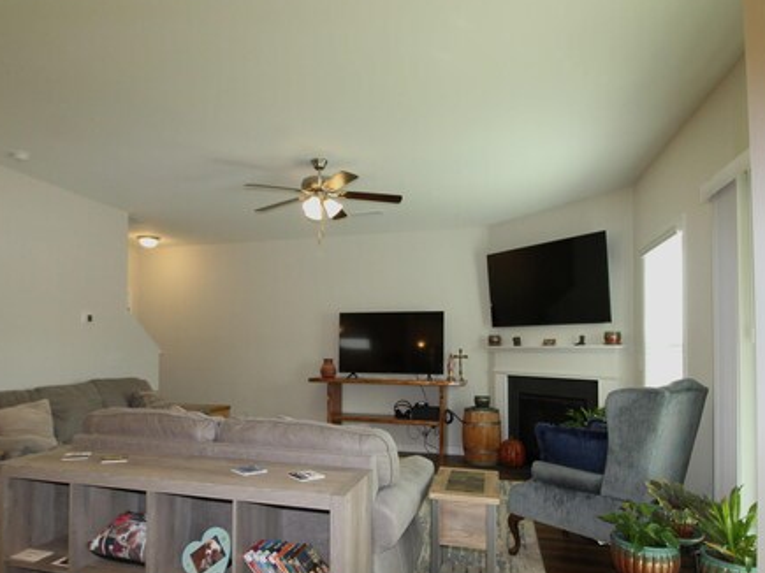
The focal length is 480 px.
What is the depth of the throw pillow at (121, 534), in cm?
189.1
